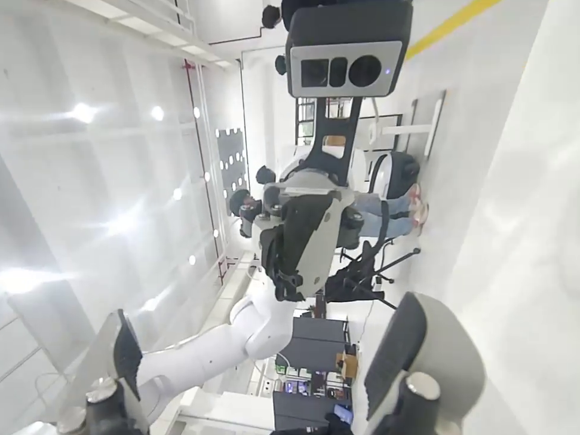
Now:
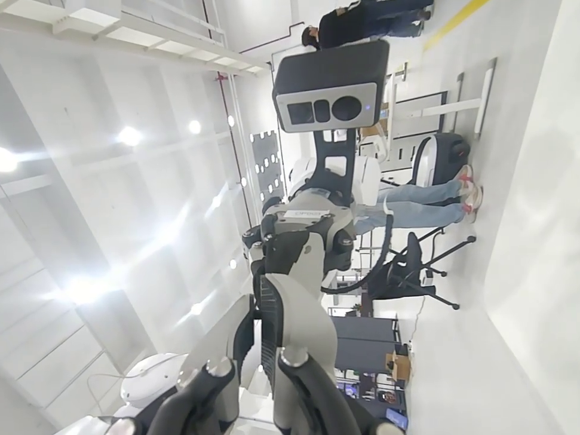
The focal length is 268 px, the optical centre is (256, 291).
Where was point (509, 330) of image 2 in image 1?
[473, 331]
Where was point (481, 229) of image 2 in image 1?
[425, 242]
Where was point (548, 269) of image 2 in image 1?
[515, 276]
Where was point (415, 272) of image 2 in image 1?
[368, 278]
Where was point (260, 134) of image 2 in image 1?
[225, 130]
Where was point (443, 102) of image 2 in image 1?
[398, 123]
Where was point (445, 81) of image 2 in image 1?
[401, 105]
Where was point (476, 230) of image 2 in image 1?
[421, 243]
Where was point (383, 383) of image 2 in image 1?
[333, 381]
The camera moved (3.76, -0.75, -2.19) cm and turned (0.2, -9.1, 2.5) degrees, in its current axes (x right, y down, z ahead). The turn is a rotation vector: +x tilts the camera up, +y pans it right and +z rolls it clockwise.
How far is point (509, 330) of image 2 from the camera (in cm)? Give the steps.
Same point in image 1: (473, 331)
Lens distortion: small
Without the rotation = (473, 331) rotated by (-0.2, 9.1, -2.5) degrees = (557, 327)
Disparity in x = 557 - 509 = 48 px
Pixels from centre = 557 - 256 = 301 px
Depth = (focal length * move right - pixels from centre * move ahead) / disparity = (268 * 3.76 - 301 * (-2.19)) / 48 = (1007.68 - (-659.19)) / 48 = 1666.87 / 48 = 34.7 cm
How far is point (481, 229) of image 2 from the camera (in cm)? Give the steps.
Same point in image 1: (425, 242)
Lens distortion: small
Without the rotation = (425, 242) rotated by (-0.2, 9.1, -2.5) degrees = (489, 228)
Disparity in x = 489 - 481 = 8 px, too small to triangulate
Estimated depth ≈ 197.7 cm
